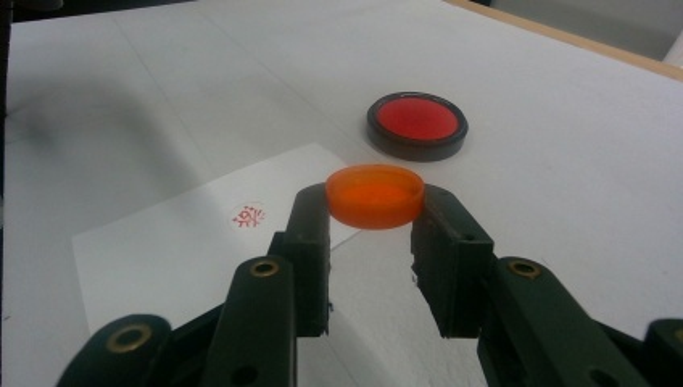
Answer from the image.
> Quick one: depth of the point at [65, 321]? In cm, please. Leave out the unit.
14.6
> Could you work out the distance between the point at [632, 139] and the point at [202, 281]? In cm, please. Leave out the unit.
29.3
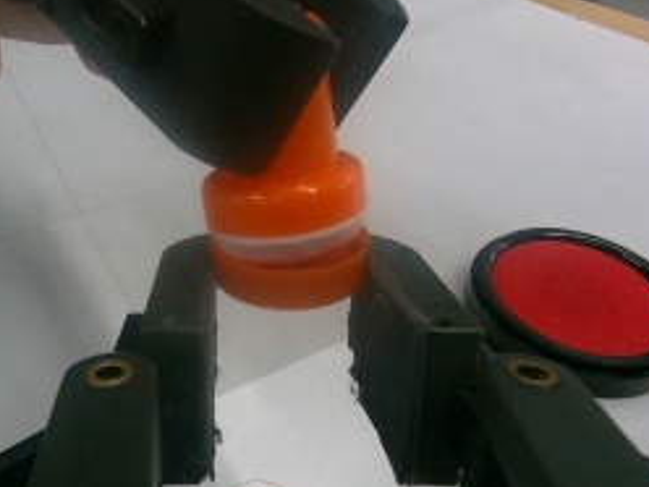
> Quick one: depth of the point at [263, 163]? In cm, please. Leave out the unit.
8.6
> Could you work out the distance between the point at [283, 234] and the point at [171, 407]? In cm, please. Leave out the unit.
3.0
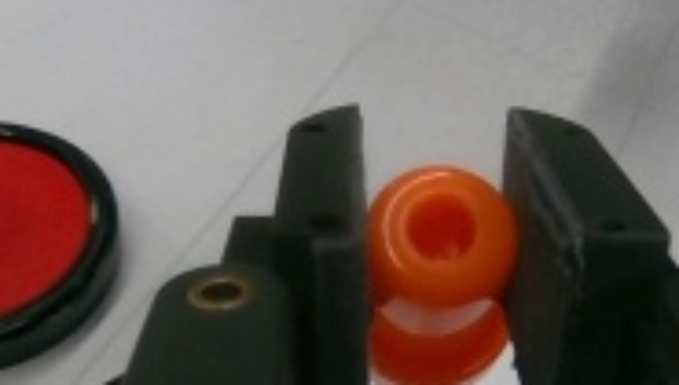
> Quick one: depth of the point at [31, 240]? In cm, please. Leave out the unit.
19.4
> Could you work out the distance between the point at [200, 64] and the point at [75, 122]? In cm, please. Leave out the unit.
4.4
